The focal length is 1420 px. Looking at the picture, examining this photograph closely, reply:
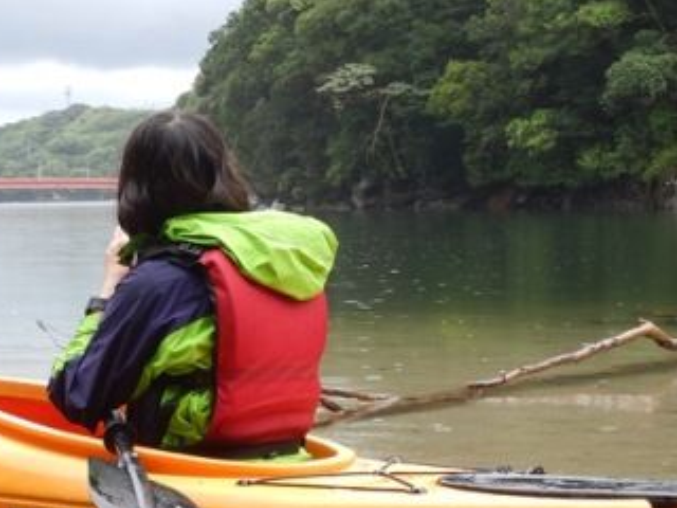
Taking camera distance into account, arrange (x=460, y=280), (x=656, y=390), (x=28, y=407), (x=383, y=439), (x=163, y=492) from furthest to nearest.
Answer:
1. (x=460, y=280)
2. (x=656, y=390)
3. (x=383, y=439)
4. (x=28, y=407)
5. (x=163, y=492)

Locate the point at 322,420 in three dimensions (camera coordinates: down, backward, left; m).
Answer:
(0.76, -6.49, 0.07)

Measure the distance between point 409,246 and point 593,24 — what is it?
1287 cm

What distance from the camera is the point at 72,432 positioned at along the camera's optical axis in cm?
422

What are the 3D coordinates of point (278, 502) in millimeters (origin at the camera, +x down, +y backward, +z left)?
(645, -3666, 156)

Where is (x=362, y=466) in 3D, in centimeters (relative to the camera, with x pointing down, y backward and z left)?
(60, -400, -7)

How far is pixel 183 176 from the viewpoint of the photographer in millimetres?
3746

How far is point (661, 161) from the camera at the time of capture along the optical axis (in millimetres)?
33154

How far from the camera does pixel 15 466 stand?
13.3ft

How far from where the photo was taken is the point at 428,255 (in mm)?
19629

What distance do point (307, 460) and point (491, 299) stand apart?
8.94 metres

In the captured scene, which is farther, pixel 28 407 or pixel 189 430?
pixel 28 407

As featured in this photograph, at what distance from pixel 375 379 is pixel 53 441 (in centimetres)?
399

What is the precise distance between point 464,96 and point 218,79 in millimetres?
22101

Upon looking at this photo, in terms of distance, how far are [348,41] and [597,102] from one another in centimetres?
935

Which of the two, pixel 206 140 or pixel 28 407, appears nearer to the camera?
pixel 206 140

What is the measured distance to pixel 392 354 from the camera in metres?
8.94

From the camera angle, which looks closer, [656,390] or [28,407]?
[28,407]

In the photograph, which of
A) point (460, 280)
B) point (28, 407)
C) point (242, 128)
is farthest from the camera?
point (242, 128)

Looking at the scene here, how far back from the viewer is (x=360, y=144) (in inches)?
1644

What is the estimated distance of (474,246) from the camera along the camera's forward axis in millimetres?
21629

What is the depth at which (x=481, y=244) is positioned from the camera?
22.3 meters

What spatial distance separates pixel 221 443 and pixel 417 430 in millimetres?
2481
